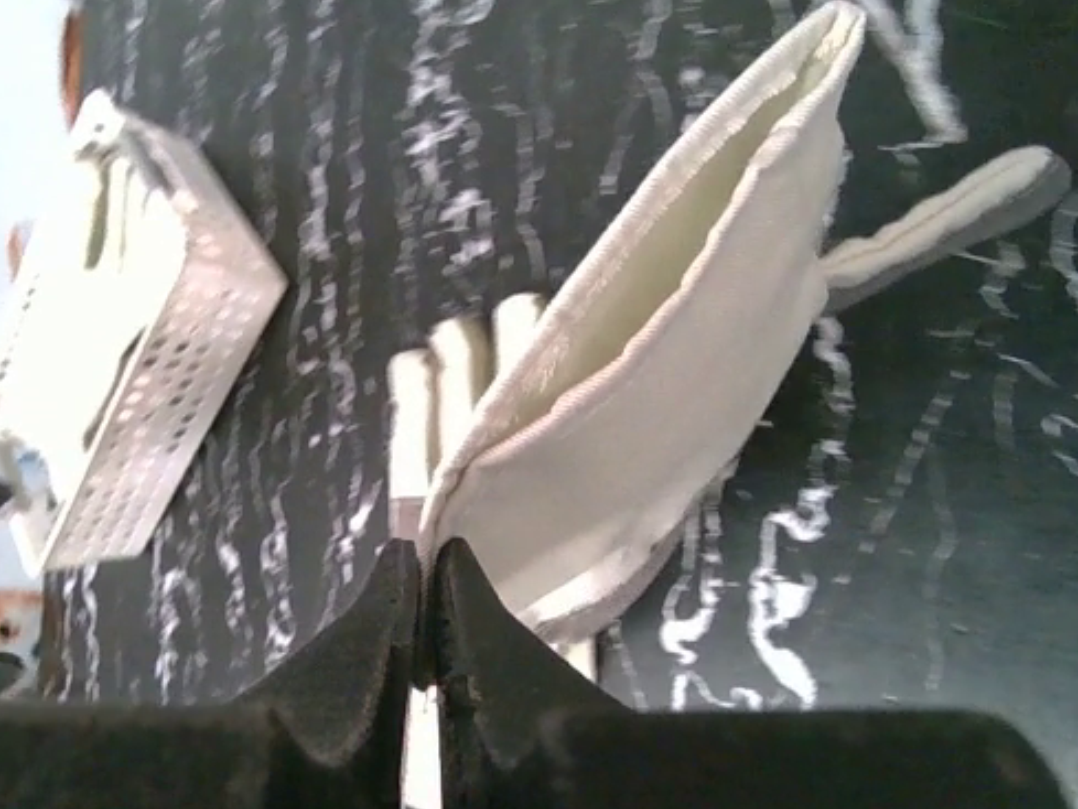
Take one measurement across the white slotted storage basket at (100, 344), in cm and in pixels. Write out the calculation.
Physical size ≈ 32.5 cm
Edges: (36, 571), (200, 154)
Size in pixels = √((200 - 36)² + (571 - 154)²) = 448 px
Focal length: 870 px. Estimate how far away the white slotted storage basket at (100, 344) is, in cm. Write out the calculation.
Distance = focal length · physical size / size in pixels = 870 · 32.5 / 448 = 63.1 cm
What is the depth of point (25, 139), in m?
0.867
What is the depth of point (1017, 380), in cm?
28.4
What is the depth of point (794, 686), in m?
0.328
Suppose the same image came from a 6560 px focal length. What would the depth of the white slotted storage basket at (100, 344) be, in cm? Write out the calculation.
Distance = focal length · physical size / size in pixels = 6560 · 32.5 / 448 = 475.9 cm
